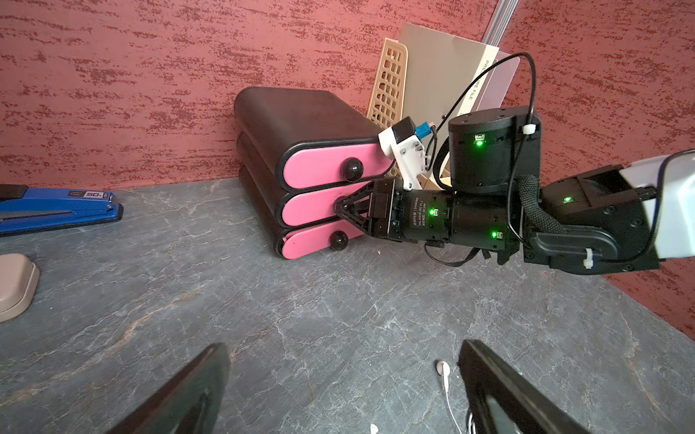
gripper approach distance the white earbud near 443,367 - 12.8 centimetres
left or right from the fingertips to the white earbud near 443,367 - right
